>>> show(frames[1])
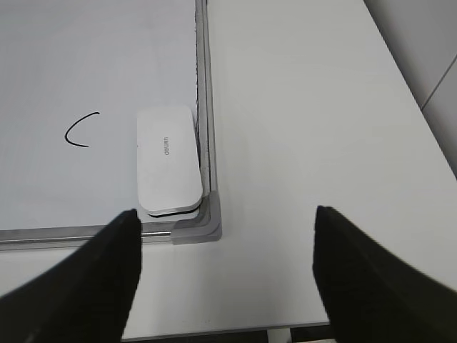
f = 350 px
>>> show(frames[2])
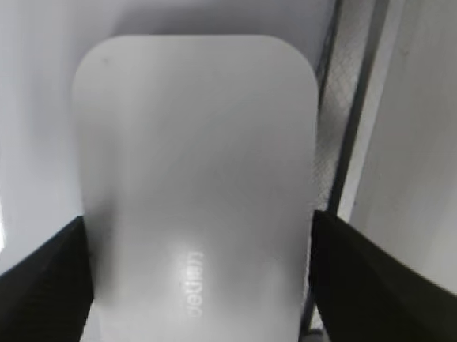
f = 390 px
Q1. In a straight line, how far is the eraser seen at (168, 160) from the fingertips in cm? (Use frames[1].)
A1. ~24.4 cm

